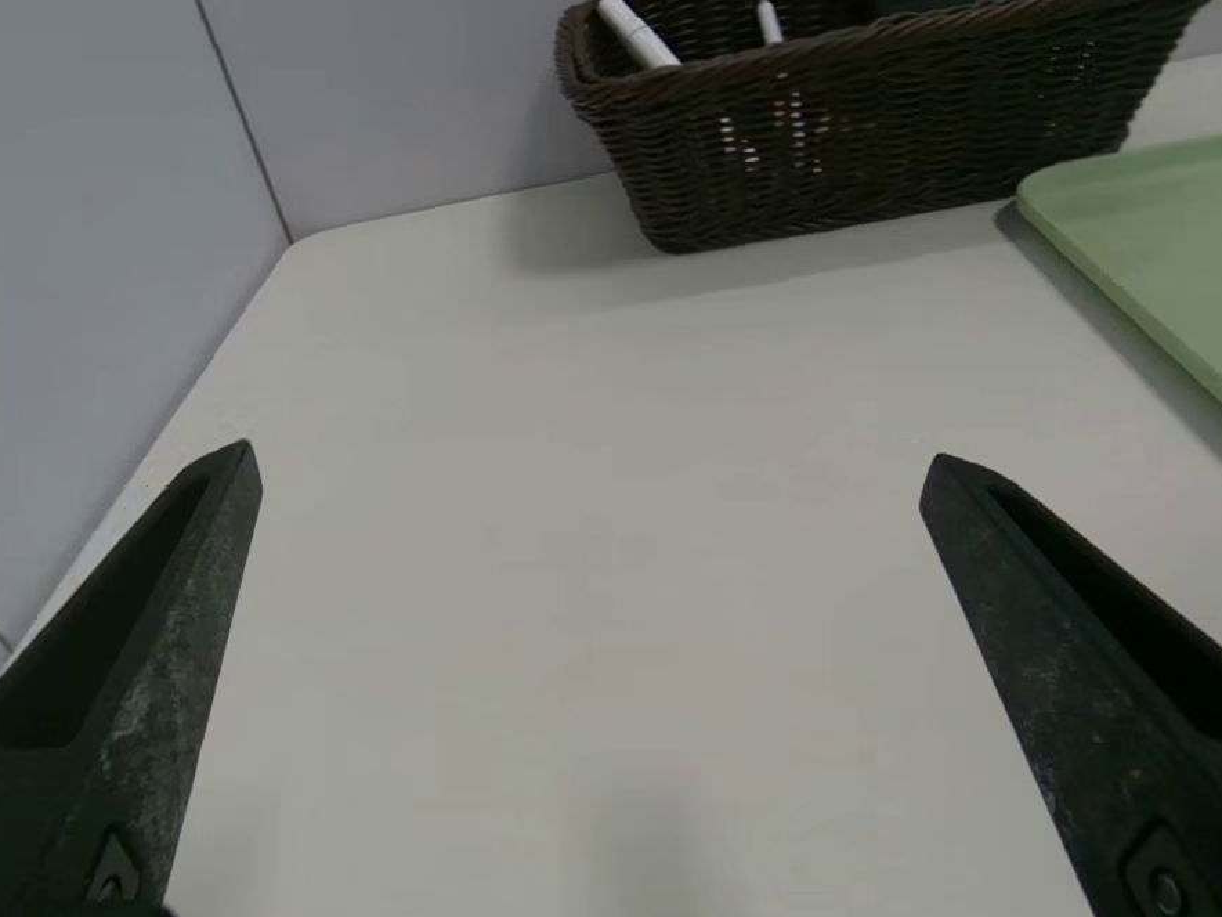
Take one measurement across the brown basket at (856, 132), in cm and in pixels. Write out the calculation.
True size ≈ 25.2 cm
Edge pixels: (590, 127), (1127, 127)
Size in the image = 1127 - 590 = 537 px
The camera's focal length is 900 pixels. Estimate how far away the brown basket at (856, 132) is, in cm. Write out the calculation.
Depth = focal length × true size / size in the image = 900 × 25.2 / 537 = 42.2 cm
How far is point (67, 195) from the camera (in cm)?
41.5
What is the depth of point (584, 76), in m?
0.42
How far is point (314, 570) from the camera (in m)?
0.34
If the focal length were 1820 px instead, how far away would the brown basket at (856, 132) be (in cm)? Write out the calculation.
Depth = focal length × true size / size in the image = 1820 × 25.2 / 537 = 85.4 cm
